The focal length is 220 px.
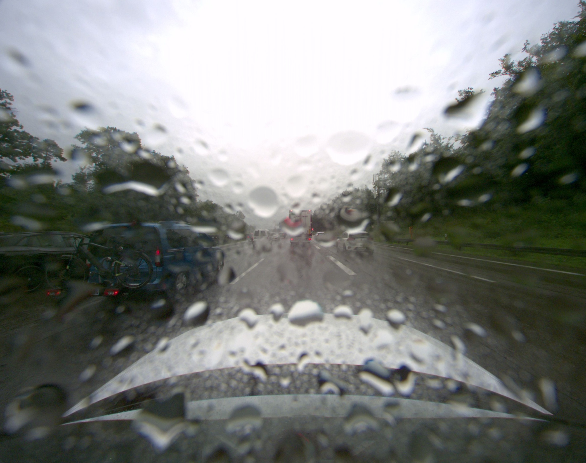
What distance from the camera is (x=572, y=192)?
80.3ft

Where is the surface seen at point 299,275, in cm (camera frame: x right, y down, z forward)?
(29, 497, 2463)

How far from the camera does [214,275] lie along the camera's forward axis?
757 cm

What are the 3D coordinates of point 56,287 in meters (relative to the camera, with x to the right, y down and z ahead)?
(-4.26, 1.00, 3.88)

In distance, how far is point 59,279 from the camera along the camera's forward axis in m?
3.75

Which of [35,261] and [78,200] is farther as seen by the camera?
[78,200]

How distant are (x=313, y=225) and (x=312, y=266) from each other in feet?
15.0

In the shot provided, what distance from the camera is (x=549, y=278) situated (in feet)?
22.4

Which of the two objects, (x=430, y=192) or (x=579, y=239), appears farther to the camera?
(x=430, y=192)

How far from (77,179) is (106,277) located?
80187 millimetres

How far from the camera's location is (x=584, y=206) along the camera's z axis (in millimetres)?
13786

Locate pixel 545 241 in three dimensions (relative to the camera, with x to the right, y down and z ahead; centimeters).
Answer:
(1335, 61, 1178)

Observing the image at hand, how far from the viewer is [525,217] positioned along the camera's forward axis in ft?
53.2

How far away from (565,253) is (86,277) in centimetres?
1590

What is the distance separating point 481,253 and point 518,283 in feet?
28.6

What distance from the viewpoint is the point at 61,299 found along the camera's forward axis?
358cm

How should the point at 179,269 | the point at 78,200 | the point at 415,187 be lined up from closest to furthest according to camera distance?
the point at 179,269
the point at 415,187
the point at 78,200

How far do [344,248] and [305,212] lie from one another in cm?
1272

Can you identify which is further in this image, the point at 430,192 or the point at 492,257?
the point at 430,192

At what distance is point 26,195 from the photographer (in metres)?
43.4

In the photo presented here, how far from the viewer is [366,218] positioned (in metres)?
77.8

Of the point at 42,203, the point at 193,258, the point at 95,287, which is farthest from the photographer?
the point at 42,203

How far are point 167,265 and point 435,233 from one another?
25.7m
